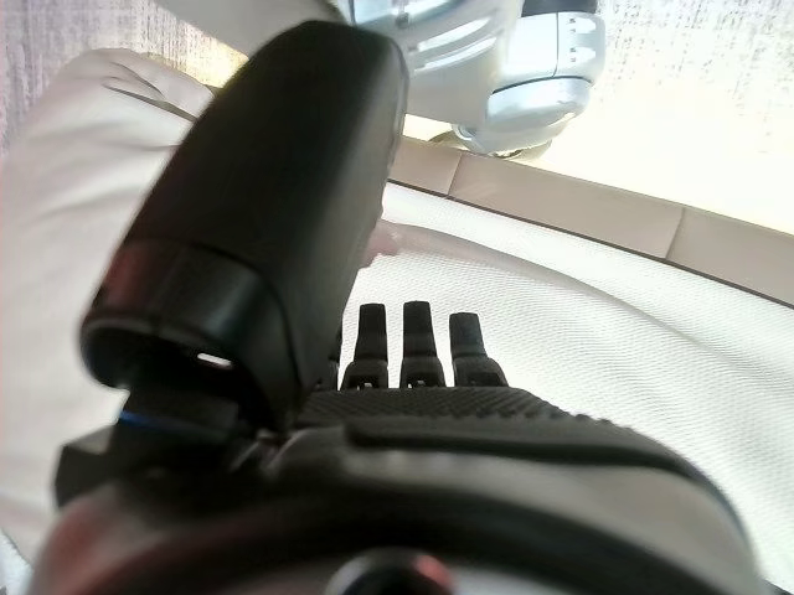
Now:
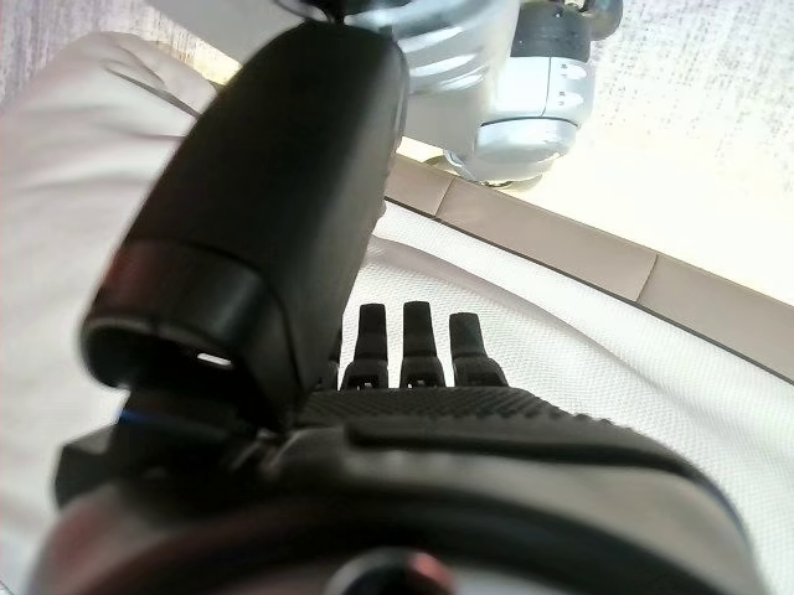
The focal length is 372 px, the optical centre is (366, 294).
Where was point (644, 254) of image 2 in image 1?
[670, 209]
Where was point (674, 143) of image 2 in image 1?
[688, 90]
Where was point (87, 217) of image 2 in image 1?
[104, 235]
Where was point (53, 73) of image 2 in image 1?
[53, 97]
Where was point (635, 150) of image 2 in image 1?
[648, 102]
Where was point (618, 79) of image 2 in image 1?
[623, 30]
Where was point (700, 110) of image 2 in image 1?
[712, 53]
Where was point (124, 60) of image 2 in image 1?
[120, 74]
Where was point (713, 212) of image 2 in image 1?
[736, 158]
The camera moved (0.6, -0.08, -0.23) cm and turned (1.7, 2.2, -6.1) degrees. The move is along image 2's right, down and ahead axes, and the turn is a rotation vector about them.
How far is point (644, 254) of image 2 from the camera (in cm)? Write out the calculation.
In image 1: (670, 209)
Lens distortion: small
With the camera's turn undone = (670, 209) rotated by (-1.7, -2.2, 6.1) degrees = (652, 254)
Disparity in x = 652 - 644 = 8 px, too small to triangulate
Depth by eye ≈ 39.6 cm
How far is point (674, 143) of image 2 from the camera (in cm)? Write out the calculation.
In image 1: (688, 90)
Lens distortion: small
With the camera's turn undone = (688, 90) rotated by (-1.7, -2.2, 6.1) degrees = (678, 143)
Disparity in x = 678 - 674 = 4 px, too small to triangulate
Depth by eye ≈ 53.5 cm
